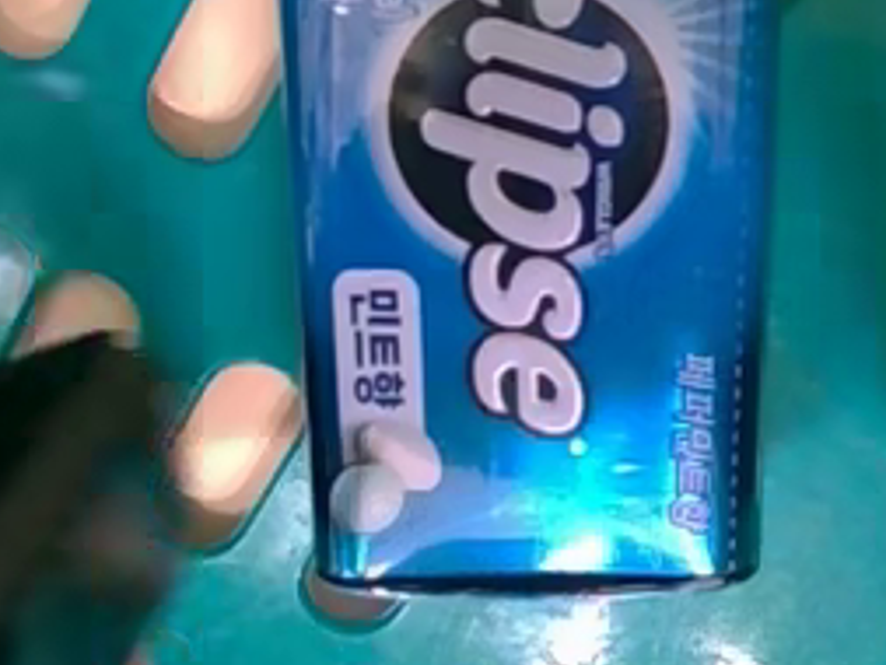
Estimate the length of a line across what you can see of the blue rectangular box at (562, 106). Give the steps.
Real span ≈ 3.8 cm
Opposite edges: (288, 106), (768, 106)
Span in the image = 768 - 288 = 480 px
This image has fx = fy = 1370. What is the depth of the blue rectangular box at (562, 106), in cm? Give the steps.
Distance from the camera = focal length · real span / span in the image = 1370 · 3.8 / 480 = 10.8 cm
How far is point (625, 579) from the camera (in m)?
0.119
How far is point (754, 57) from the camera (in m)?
0.108
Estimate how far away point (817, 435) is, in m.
0.143
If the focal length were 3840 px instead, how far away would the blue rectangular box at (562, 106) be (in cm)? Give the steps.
Distance from the camera = focal length · real span / span in the image = 3840 · 3.8 / 480 = 30.4 cm
